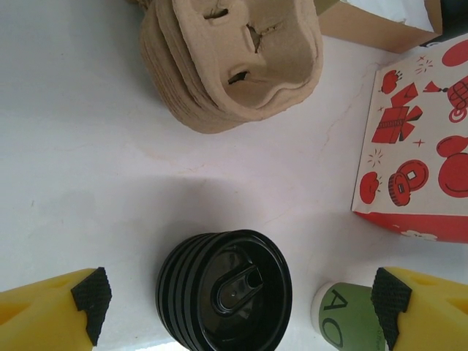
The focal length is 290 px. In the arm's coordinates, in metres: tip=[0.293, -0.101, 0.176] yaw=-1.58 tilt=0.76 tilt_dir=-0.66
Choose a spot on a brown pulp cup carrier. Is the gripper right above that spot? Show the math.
Brown pulp cup carrier: at (229, 63)
Where the gripper would land: (139, 242)
Error right in the picture ≈ 0.048 m
Error up in the picture ≈ 0.132 m
Picture right, in the arm's axes = (cos(yaw), sin(yaw)) = (cos(-1.58), sin(-1.58)) = (-0.009, -1.000)
Picture up, in the arm's axes = (-sin(yaw), cos(yaw)) = (1.000, -0.009)
Move = error right × picture right + error up × picture up = 0.048 × (-0.009, -1.000) + 0.132 × (1.000, -0.009) = (0.132, -0.049) m
Goal = tip + move = (0.293, -0.101) + (0.132, -0.049) = (0.425, -0.150) m
Length of the move = √(0.132² + (-0.049)²) = 0.141 m
Lined up (within 0.02 m)? 0.141 ≥ 0.02, so no
